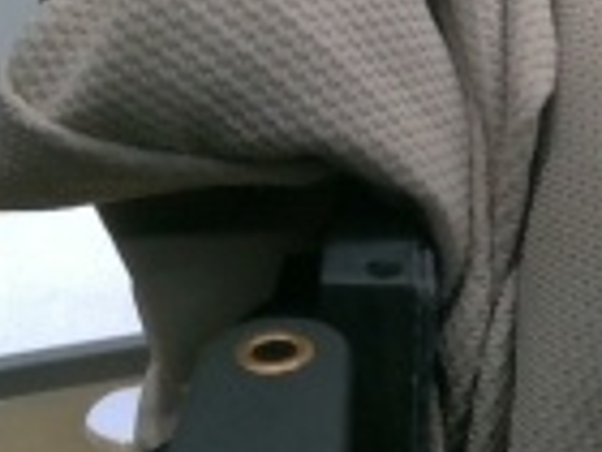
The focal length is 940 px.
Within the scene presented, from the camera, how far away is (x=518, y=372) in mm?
85

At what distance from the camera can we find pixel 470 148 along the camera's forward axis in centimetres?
8.7

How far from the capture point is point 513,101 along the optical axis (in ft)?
0.284

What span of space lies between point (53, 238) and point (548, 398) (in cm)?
34.8

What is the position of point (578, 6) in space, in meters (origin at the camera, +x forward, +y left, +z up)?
(0.087, -0.027, 0.021)

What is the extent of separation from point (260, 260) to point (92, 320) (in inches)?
11.00

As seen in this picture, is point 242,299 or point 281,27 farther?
point 242,299

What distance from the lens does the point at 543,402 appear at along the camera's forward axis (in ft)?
0.268

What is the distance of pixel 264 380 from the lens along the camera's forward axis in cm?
7.0

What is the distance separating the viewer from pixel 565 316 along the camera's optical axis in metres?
0.081

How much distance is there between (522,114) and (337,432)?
1.47 inches

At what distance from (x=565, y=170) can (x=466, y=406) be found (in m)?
0.024

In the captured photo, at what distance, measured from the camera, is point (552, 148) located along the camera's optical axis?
86 mm

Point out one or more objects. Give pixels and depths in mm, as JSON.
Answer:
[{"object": "cloth", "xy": [470, 66], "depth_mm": 86}]

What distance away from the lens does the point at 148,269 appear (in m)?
0.108

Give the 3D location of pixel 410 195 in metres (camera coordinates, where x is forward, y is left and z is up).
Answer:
(0.084, -0.010, 0.003)
